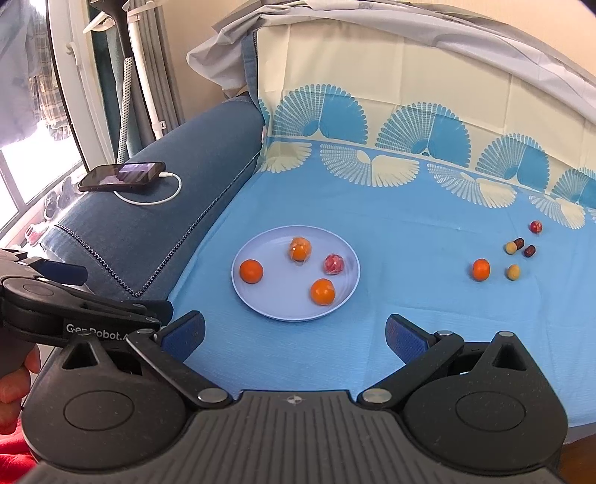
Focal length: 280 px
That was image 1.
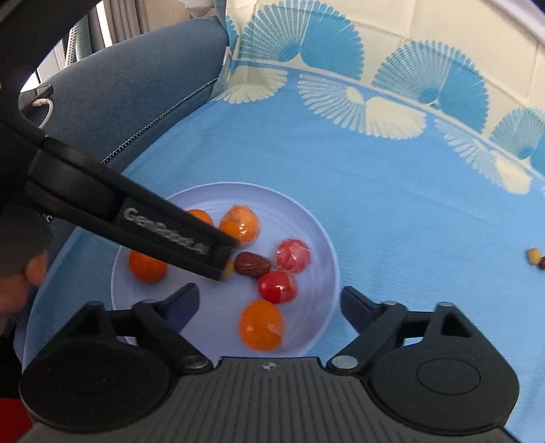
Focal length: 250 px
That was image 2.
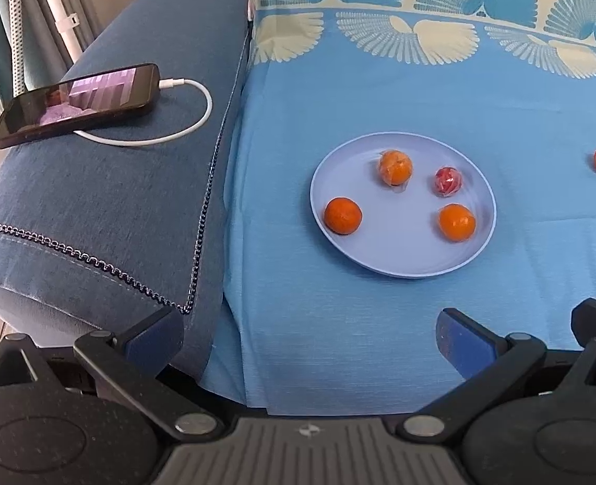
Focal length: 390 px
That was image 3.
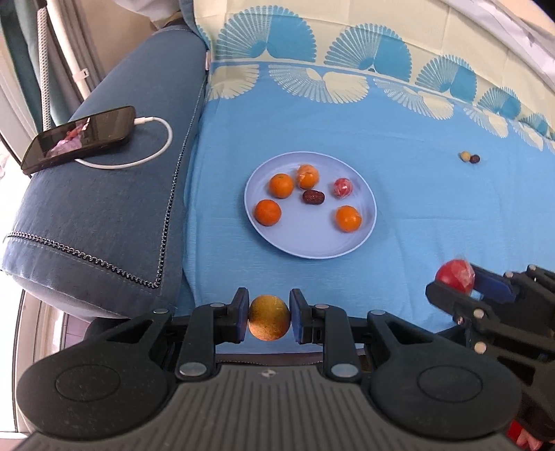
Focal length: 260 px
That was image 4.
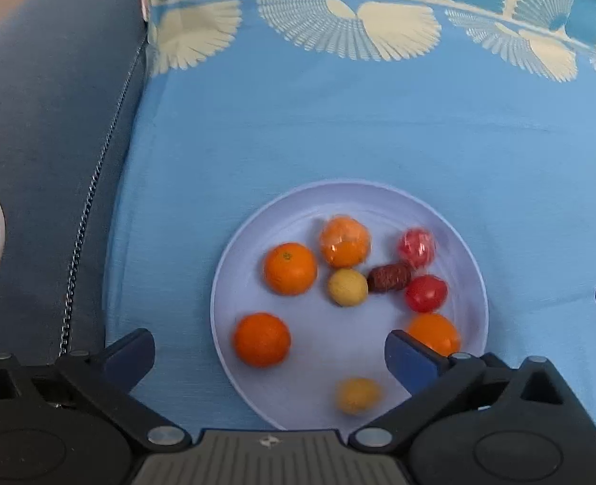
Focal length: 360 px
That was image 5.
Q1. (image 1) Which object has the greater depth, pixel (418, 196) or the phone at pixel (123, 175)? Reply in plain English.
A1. Of the two, pixel (418, 196) and the phone at pixel (123, 175), the farther is pixel (418, 196).

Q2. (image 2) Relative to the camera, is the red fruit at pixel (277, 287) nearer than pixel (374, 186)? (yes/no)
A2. Yes

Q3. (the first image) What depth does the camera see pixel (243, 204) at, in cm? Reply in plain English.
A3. As far as I can tell, pixel (243, 204) is 60.3 centimetres from the camera.

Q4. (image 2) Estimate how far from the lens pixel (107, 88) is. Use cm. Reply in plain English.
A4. The distance from the camera to pixel (107, 88) is 24.7 centimetres.

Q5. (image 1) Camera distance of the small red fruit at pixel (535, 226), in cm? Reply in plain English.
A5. The estimated depth of the small red fruit at pixel (535, 226) from the camera is 48.0 centimetres.

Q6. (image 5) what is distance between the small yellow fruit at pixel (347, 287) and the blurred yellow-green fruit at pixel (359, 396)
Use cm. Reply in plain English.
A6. The direct distance between the small yellow fruit at pixel (347, 287) and the blurred yellow-green fruit at pixel (359, 396) works out to 7.6 centimetres.

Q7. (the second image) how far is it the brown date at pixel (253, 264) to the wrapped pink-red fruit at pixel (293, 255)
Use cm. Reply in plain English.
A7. The brown date at pixel (253, 264) and the wrapped pink-red fruit at pixel (293, 255) sit about 3.6 centimetres from each other.

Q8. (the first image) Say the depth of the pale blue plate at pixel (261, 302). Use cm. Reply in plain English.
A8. The pale blue plate at pixel (261, 302) has a depth from the camera of 41.5 centimetres.

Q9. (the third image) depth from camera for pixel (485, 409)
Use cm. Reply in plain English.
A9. Relative to the camera, pixel (485, 409) sits at a depth of 6.5 centimetres.

